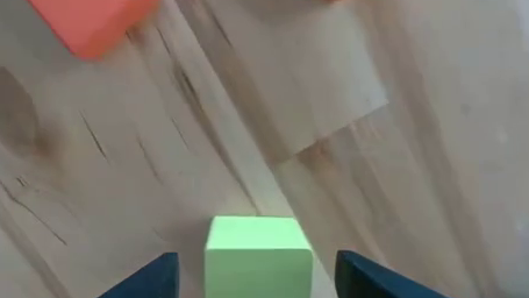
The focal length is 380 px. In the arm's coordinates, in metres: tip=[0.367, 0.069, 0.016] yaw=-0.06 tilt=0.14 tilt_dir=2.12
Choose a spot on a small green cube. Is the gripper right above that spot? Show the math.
Small green cube: at (256, 278)
Spot straight below the gripper: (262, 266)
Error right in the picture ≈ -0.002 m
Error up in the picture ≈ -0.001 m
Picture right, in the arm's axes = (cos(yaw), sin(yaw)) = (cos(-0.06), sin(-0.06)) = (0.998, -0.060)
Picture up, in the arm's axes = (-sin(yaw), cos(yaw)) = (0.060, 0.998)
Move = error right * picture right + error up * picture up = -0.002 * (0.998, -0.060) + (-0.001) * (0.060, 0.998) = (-0.002, -0.001) m
New position = tip + move = (0.367, 0.069) + (-0.002, -0.001) = (0.365, 0.068) m
Length of the move = sqrt((-0.002)^2 + (-0.001)^2) = 0.002 m
Lined up (within 0.02 m)? 0.002 < 0.02, so yes
